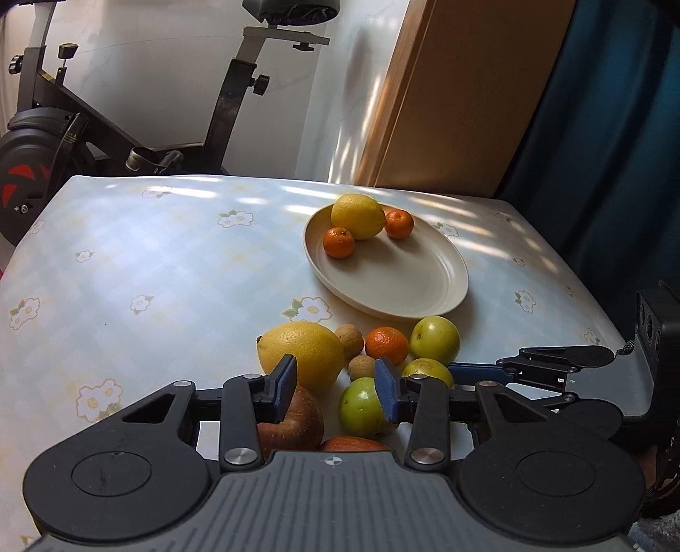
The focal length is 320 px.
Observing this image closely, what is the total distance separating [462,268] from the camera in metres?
0.362

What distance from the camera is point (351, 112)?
0.624m

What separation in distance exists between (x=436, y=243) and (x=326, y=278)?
18.3 centimetres

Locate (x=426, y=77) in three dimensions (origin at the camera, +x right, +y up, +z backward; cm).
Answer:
(14.4, 33.6, -41.2)

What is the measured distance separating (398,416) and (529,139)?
690 mm

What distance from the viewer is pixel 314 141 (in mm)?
890

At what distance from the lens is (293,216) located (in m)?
0.401

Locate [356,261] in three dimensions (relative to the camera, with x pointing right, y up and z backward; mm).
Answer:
(23, 30, -358)

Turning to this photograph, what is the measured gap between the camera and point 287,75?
84.3 cm

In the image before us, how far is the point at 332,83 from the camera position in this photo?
2.391 feet

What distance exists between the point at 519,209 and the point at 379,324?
0.567 m

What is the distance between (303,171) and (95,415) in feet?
3.250

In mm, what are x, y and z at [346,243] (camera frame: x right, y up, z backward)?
(12, 48, -340)

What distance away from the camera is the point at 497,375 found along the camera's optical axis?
0.716ft

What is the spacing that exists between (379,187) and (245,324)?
397 mm

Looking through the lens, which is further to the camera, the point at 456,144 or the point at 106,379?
the point at 456,144

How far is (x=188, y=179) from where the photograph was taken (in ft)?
1.381

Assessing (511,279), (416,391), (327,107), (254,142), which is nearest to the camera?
(416,391)

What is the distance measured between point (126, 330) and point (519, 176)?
0.759 metres

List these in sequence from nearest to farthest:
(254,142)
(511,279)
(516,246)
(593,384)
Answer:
1. (593,384)
2. (511,279)
3. (516,246)
4. (254,142)

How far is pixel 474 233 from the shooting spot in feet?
1.579

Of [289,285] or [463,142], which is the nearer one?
[289,285]

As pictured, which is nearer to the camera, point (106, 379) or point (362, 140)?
point (106, 379)
